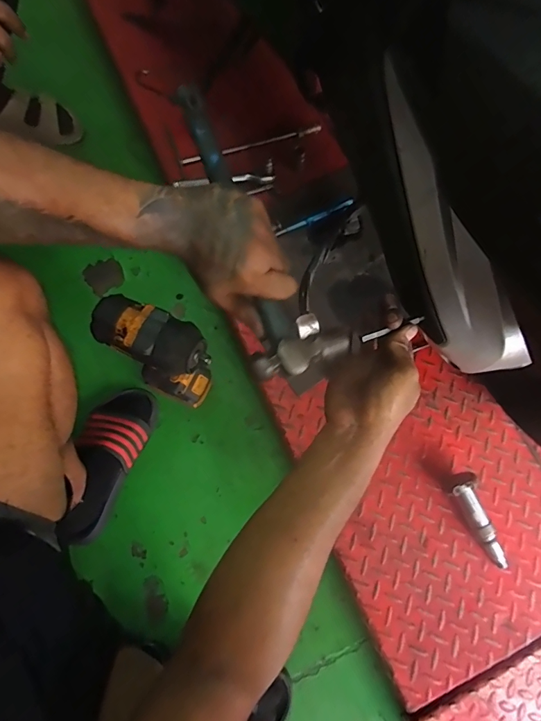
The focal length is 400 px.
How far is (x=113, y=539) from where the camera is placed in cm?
71.0

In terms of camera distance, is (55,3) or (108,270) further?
(55,3)

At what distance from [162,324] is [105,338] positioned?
0.086m

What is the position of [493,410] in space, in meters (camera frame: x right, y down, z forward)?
(0.362, 0.082, 0.657)

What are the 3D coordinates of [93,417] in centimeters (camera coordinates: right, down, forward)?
(-31.6, 10.2, 72.4)

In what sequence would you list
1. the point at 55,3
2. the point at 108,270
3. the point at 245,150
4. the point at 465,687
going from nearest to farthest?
the point at 465,687
the point at 245,150
the point at 108,270
the point at 55,3

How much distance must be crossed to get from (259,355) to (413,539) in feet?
1.367

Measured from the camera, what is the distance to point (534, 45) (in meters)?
0.210

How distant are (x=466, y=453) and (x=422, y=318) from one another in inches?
13.36

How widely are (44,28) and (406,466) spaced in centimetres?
156.2

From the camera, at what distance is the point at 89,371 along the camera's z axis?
2.516 ft

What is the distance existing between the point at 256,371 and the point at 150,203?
0.549 ft

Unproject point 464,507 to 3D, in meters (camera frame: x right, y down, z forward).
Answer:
(0.281, 0.214, 0.587)

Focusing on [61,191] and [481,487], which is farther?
[481,487]

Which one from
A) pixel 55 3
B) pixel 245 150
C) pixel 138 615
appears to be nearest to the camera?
pixel 138 615

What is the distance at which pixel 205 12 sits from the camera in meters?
0.684

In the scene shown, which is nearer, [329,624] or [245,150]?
[329,624]

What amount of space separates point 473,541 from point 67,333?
31.91 inches

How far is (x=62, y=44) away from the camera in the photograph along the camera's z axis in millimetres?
1258

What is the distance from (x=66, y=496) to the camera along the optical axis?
19.61 inches

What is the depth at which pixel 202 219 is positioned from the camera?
0.347 meters

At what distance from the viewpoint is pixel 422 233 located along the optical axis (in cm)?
37.3

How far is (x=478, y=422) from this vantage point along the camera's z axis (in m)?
0.650
